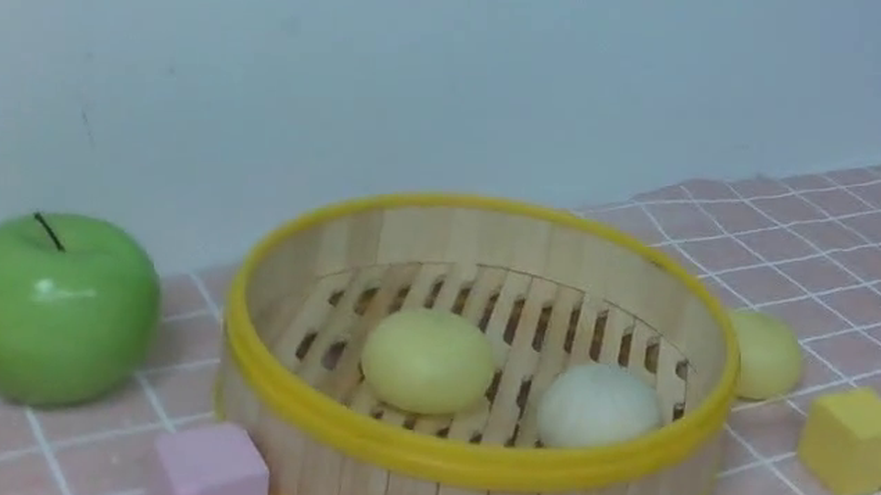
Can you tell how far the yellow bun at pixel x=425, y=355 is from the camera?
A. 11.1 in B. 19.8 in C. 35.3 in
B.

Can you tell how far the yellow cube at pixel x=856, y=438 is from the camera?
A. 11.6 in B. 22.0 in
B.

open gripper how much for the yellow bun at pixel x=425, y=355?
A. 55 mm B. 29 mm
A.

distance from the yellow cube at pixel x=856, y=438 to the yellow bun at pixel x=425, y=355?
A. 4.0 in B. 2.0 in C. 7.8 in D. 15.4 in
C.

